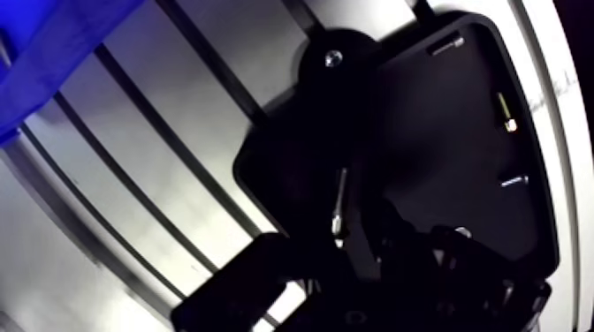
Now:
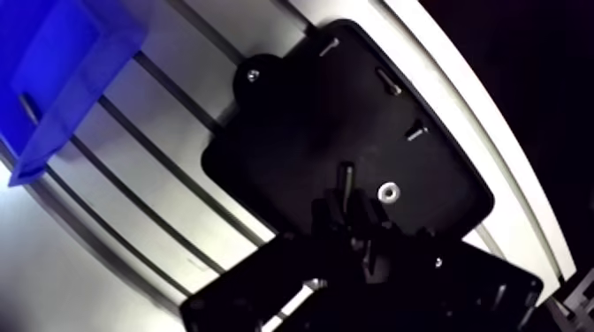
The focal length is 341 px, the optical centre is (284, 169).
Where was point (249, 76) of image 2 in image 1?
[327, 58]
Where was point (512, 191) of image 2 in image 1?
[571, 251]
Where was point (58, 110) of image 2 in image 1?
[27, 72]
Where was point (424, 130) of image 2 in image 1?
[524, 178]
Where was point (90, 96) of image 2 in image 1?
[82, 47]
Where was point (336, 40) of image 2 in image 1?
[460, 39]
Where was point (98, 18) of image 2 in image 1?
out of view
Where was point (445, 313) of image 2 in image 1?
on the gripper
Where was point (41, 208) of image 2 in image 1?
[14, 176]
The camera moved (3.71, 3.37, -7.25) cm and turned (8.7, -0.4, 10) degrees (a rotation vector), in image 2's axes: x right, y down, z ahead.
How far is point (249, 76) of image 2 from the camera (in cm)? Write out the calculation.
Match in image 1: (327, 58)
Lens distortion: small
Without the rotation = (327, 58) rotated by (-8.7, 0.4, -10) degrees = (313, 107)
Shift in x = 313 − 249 = 64 px
Pixels from centre = 313 − 284 = 29 px
Depth = (focal length × move right − pixels from centre × move ahead) ÷ shift = (341 × 3.71 − 29 × (-7.25)) ÷ 64 = (1265.11 − (-210.25)) ÷ 64 = 1475.36 ÷ 64 = 23.1 cm
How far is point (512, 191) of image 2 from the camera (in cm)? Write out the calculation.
Match in image 1: (571, 251)
Lens distortion: too large to triangulate
Depth ≈ 25.6 cm
